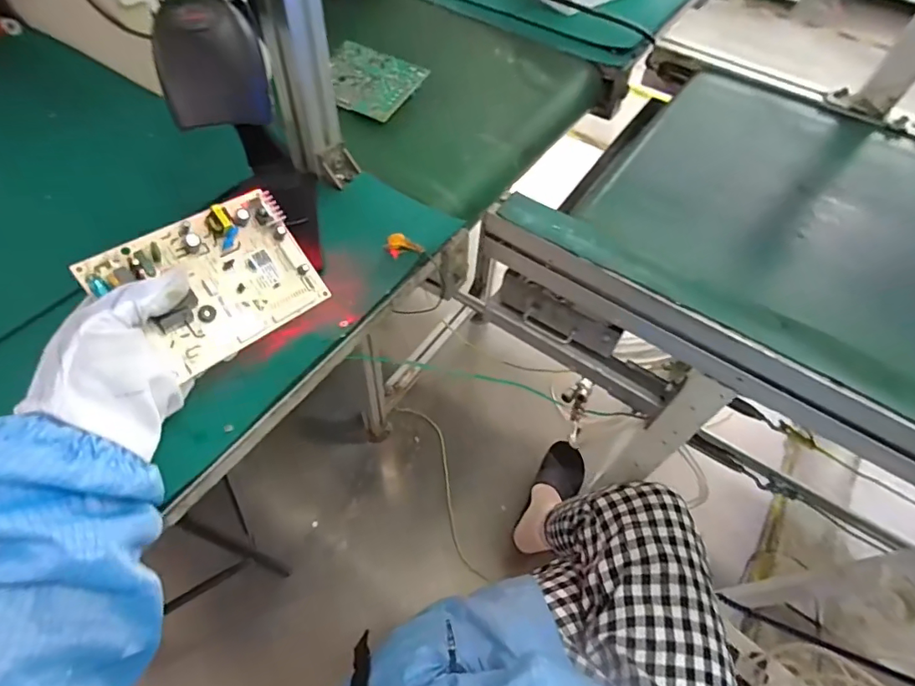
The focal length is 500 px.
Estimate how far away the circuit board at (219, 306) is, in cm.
35.7
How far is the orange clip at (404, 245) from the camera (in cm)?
48.6
